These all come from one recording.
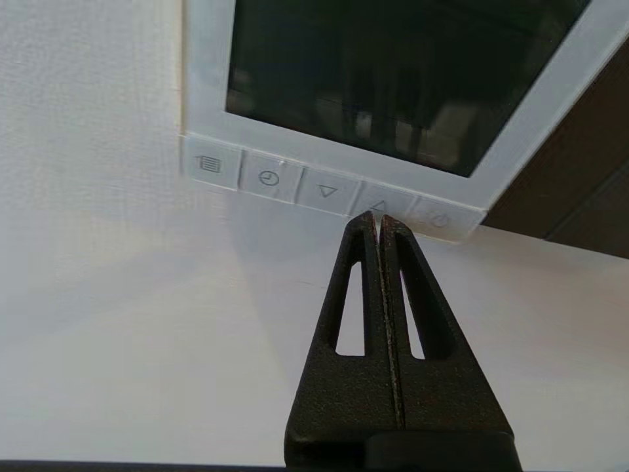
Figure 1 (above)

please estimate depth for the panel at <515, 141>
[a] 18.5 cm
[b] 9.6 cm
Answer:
[b] 9.6 cm
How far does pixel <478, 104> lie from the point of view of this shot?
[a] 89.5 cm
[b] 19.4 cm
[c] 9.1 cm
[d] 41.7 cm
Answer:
[c] 9.1 cm
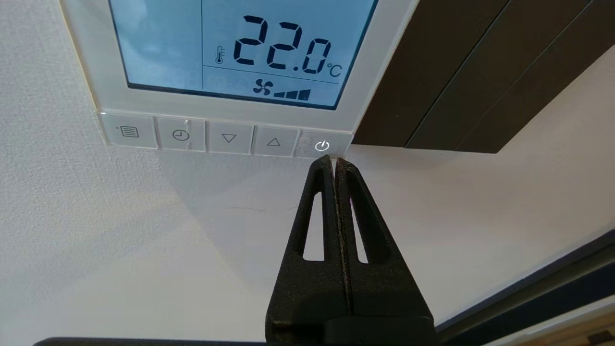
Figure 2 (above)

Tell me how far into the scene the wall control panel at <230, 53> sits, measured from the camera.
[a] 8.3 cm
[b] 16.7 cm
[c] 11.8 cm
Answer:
[a] 8.3 cm
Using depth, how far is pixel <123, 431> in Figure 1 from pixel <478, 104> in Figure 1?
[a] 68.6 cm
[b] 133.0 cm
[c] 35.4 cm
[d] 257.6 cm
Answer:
[c] 35.4 cm
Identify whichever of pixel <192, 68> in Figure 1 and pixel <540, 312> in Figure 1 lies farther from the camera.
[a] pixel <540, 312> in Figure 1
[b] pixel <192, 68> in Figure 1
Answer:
[a] pixel <540, 312> in Figure 1
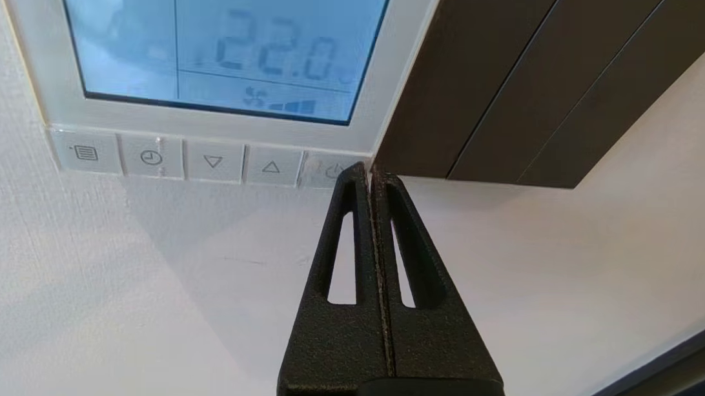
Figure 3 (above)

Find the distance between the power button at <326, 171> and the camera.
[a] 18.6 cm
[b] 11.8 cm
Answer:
[b] 11.8 cm
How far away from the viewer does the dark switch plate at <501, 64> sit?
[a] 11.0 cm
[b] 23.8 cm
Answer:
[a] 11.0 cm
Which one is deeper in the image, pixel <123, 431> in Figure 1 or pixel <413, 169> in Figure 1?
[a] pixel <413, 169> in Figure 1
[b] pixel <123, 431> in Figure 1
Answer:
[b] pixel <123, 431> in Figure 1
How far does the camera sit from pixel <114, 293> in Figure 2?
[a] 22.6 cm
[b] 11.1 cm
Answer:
[a] 22.6 cm
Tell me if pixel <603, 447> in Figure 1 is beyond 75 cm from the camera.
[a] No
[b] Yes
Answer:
[a] No
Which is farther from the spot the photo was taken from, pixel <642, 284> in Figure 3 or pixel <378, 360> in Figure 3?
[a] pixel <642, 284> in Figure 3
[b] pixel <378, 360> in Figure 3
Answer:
[a] pixel <642, 284> in Figure 3
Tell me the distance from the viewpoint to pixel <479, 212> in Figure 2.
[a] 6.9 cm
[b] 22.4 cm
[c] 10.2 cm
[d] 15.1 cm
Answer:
[b] 22.4 cm
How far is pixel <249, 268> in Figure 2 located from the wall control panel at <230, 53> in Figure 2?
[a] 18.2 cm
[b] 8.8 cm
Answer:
[a] 18.2 cm
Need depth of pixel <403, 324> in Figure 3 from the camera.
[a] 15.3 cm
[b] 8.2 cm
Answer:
[b] 8.2 cm
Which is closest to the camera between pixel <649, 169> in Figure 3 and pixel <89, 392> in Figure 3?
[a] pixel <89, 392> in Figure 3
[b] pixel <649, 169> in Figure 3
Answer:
[b] pixel <649, 169> in Figure 3
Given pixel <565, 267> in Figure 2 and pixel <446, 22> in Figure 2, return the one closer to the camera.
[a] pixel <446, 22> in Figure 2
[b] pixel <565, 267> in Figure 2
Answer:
[a] pixel <446, 22> in Figure 2
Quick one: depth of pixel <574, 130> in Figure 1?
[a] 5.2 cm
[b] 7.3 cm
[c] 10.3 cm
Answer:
[c] 10.3 cm
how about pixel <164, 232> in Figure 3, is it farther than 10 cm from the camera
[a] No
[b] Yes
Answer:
[b] Yes
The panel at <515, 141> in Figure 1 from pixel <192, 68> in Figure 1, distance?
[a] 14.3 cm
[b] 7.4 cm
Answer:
[b] 7.4 cm
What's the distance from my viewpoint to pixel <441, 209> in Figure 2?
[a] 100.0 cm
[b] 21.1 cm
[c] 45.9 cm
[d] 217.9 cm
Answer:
[b] 21.1 cm
